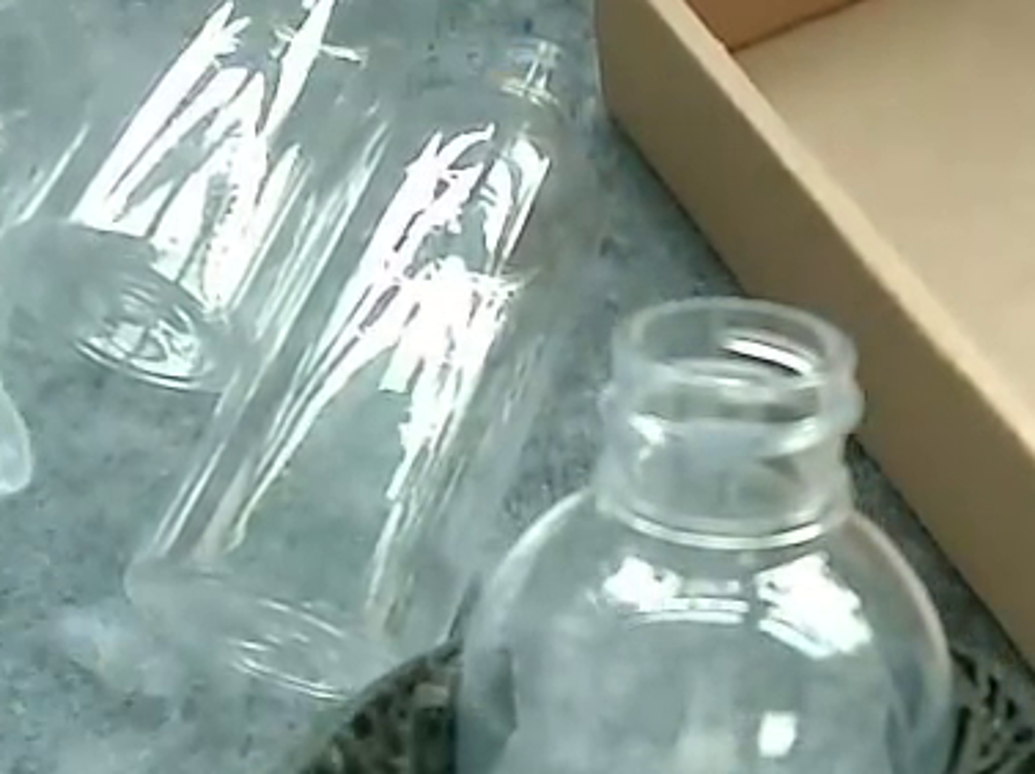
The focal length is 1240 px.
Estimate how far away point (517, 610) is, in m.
0.113
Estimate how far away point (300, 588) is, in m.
0.191
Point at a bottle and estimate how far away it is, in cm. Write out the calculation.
Position in the image: (706, 679)
Endpoints: (459, 695), (951, 695)
Span in pixels = 951 - 459 = 492 px
Actual span: about 4.4 cm
Distance from the camera = focal length * actual span / span in pixels = 1240 * 4.4 / 492 = 11.1 cm
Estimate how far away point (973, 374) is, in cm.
16.9
